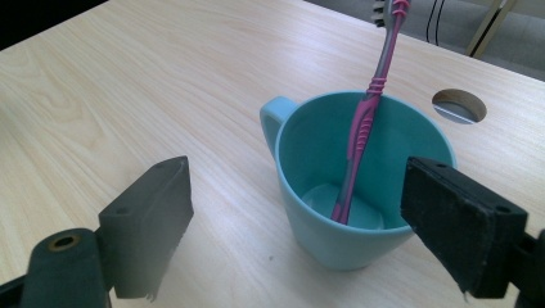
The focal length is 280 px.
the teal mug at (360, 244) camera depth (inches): 5.1
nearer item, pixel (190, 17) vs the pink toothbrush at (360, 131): pink toothbrush at (360, 131)
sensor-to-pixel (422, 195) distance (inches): 3.3
